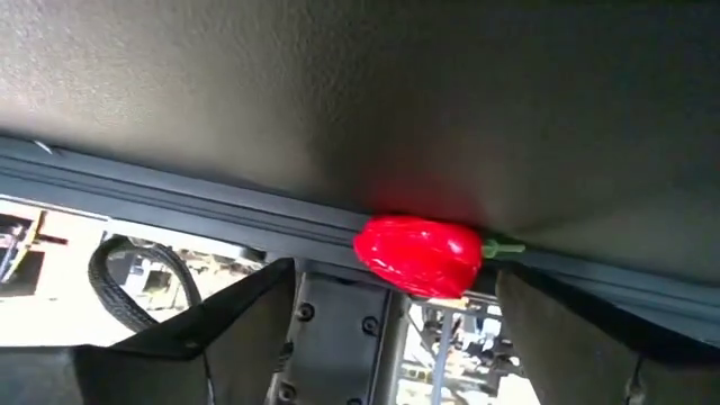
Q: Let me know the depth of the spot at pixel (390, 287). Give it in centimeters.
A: 12.7 centimeters
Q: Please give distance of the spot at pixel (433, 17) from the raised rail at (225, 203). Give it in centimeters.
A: 11.8 centimeters
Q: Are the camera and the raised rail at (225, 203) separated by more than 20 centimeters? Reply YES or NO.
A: NO
